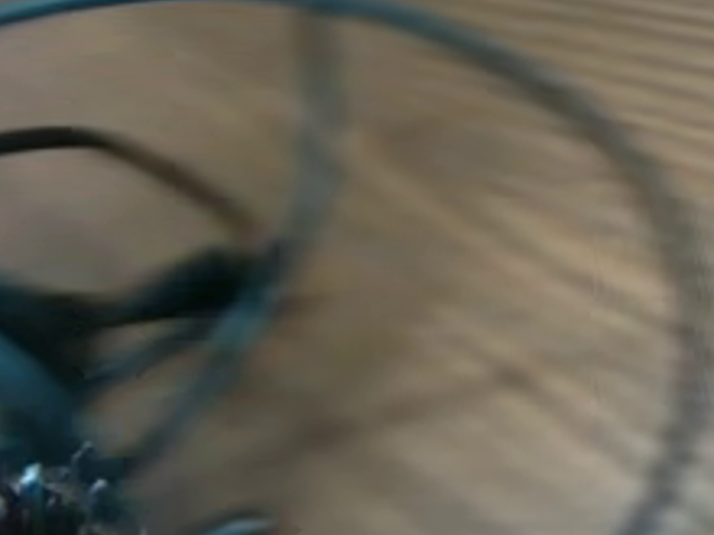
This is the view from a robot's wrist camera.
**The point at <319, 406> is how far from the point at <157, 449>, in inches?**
2.1 inches

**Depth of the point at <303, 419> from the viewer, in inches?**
11.9 inches

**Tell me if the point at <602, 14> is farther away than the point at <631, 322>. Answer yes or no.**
Yes

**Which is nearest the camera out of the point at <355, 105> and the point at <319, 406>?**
The point at <319, 406>

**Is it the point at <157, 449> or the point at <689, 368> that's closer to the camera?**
The point at <689, 368>

